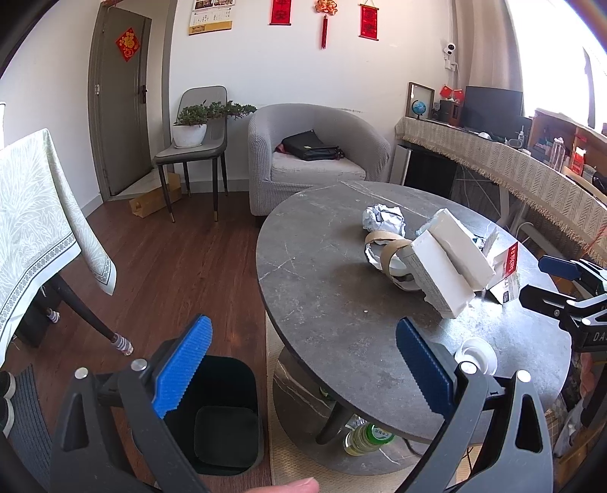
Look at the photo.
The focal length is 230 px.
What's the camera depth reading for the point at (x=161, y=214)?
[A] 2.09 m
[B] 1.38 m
B

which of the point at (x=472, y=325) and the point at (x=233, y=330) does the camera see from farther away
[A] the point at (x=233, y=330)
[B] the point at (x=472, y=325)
A

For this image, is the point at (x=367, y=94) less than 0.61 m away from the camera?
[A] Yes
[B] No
B

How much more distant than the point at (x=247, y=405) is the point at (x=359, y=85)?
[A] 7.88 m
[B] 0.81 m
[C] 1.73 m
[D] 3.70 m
B

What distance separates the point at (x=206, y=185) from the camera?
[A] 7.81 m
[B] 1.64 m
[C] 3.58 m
B

